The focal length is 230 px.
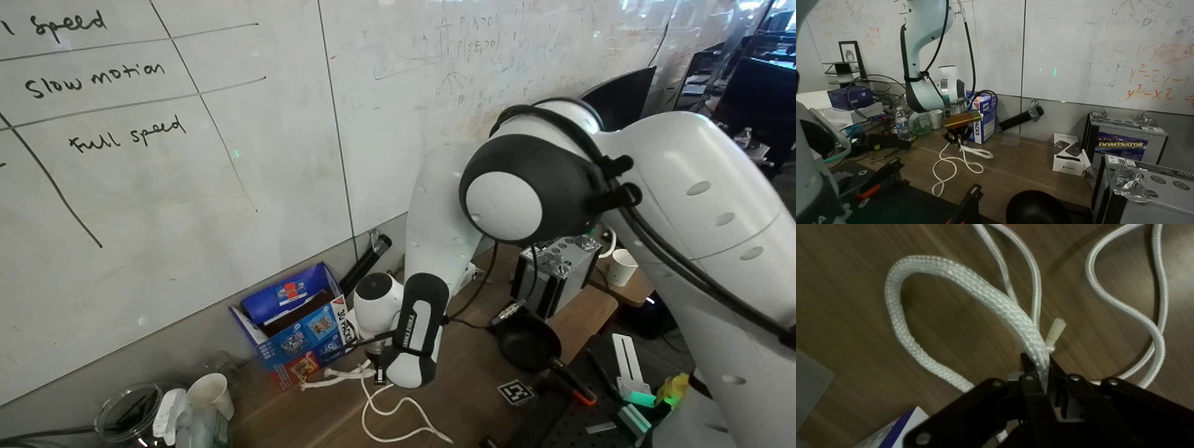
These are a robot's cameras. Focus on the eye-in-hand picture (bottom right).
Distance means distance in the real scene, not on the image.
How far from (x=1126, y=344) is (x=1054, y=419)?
182 millimetres

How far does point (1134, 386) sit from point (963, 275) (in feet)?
0.386

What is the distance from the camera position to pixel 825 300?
0.241m

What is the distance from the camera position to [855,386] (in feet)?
0.919

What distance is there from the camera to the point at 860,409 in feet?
0.959

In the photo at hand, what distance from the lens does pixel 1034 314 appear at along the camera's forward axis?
0.227 m

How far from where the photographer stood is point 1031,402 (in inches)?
3.85

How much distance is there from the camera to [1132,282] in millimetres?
208

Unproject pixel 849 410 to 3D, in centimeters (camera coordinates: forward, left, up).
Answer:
(29.5, 18.9, -9.5)

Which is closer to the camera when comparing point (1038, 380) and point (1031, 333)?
point (1038, 380)

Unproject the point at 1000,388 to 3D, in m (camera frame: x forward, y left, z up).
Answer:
(0.116, -0.002, -0.026)

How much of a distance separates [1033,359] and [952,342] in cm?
12.0

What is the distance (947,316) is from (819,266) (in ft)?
0.445

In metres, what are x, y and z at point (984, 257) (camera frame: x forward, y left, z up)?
(0.212, 0.010, 0.075)

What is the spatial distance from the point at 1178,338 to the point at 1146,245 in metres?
0.098

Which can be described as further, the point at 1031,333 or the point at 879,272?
the point at 879,272

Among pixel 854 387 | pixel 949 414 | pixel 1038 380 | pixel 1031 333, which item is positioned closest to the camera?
pixel 949 414

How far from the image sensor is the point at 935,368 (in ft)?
0.838

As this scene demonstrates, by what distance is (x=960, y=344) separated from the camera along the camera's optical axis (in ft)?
0.813

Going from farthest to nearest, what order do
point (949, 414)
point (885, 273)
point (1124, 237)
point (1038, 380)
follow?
point (885, 273) > point (1124, 237) > point (1038, 380) > point (949, 414)

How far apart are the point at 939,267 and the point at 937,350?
0.393 feet

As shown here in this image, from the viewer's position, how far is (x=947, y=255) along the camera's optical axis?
214 millimetres

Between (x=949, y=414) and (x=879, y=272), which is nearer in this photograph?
(x=949, y=414)
